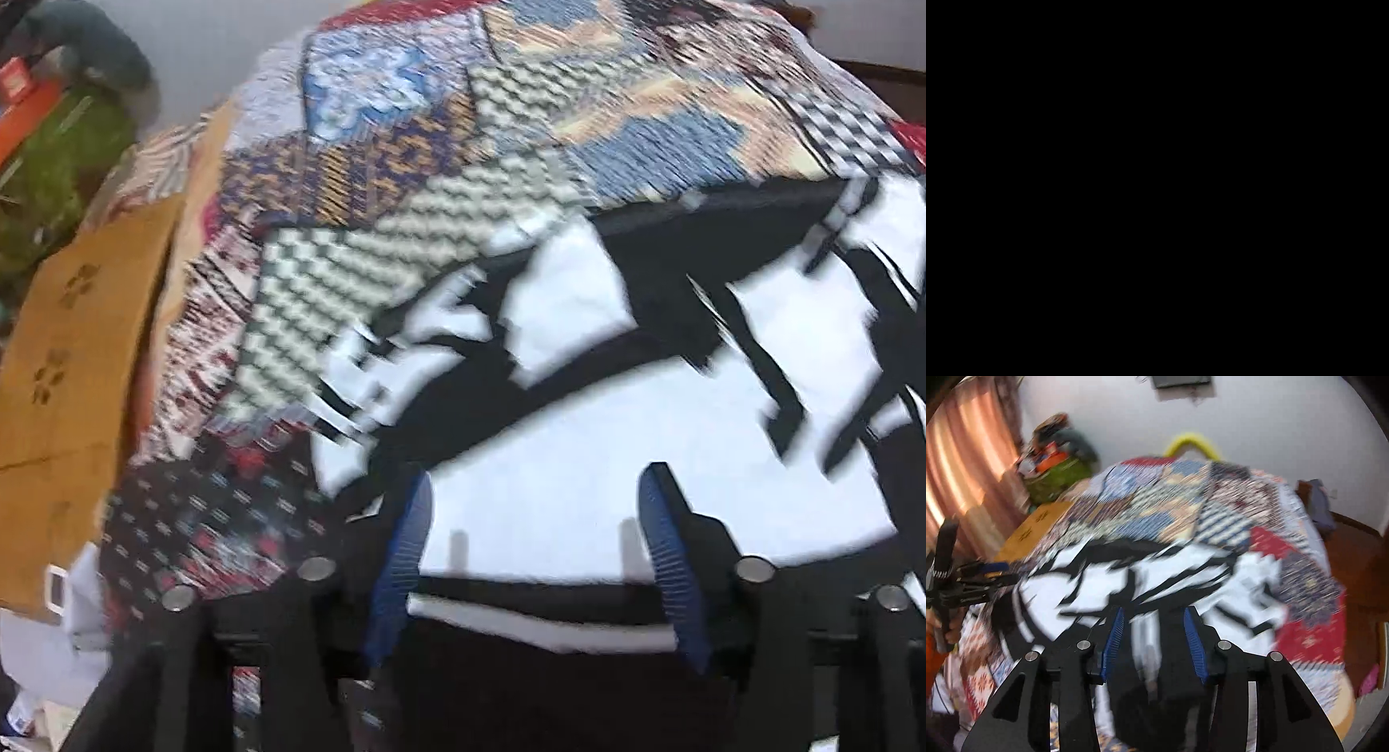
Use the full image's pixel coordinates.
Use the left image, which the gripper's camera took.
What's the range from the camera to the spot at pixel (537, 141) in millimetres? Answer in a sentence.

From the lens, the spot at pixel (537, 141) is about 365 millimeters away.

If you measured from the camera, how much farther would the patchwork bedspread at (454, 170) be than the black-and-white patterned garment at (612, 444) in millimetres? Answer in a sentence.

The difference in camera distance, the patchwork bedspread at (454, 170) minus the black-and-white patterned garment at (612, 444), is 186 millimeters.

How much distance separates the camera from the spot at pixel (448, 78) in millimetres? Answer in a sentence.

The estimated depth of the spot at pixel (448, 78) from the camera is 425 millimeters.

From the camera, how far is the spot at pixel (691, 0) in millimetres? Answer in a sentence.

From the viewpoint of this photo, the spot at pixel (691, 0) is 450 millimeters away.

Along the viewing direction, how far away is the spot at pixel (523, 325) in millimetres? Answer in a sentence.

Relative to the camera, the spot at pixel (523, 325) sits at a depth of 224 millimeters.

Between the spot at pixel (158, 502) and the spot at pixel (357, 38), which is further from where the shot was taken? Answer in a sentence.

From the camera's viewpoint, the farther of the spot at pixel (357, 38) and the spot at pixel (158, 502) is the spot at pixel (357, 38).

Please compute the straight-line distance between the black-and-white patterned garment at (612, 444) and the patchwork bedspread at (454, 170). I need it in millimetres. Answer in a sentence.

A string stretched from the black-and-white patterned garment at (612, 444) to the patchwork bedspread at (454, 170) would measure 275 millimeters.

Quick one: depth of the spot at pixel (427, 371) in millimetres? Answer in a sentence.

The spot at pixel (427, 371) sits 232 millimeters from the camera.

